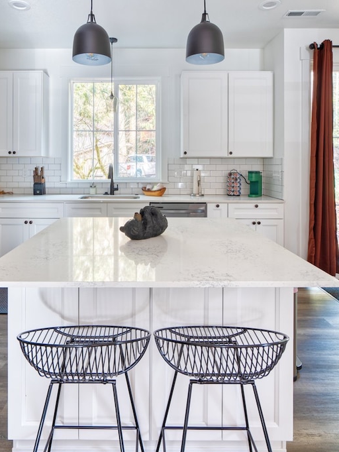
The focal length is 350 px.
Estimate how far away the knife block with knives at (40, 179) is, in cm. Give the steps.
Opposite edges: (38, 166), (38, 195)
Actual span ≈ 36.5 cm
Span in pixels = 195 − 166 = 29 px
Depth = focal length × actual span ÷ span in pixels = 350 × 36.5 ÷ 29 = 440.5 cm
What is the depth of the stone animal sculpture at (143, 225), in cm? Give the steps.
Opposite edges: (129, 238), (160, 210)
Actual span ≈ 23.5 cm
Span in pixels = √((160 − 129)² + (238 − 210)²) = 42 px
Depth = focal length × actual span ÷ span in pixels = 350 × 23.5 ÷ 42 = 195.8 cm
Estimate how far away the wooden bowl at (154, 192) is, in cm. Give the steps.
Opposite edges: (142, 191), (165, 191)
Actual span ≈ 28.7 cm
Span in pixels = 165 − 142 = 23 px
Depth = focal length × actual span ÷ span in pixels = 350 × 28.7 ÷ 23 = 436.7 cm
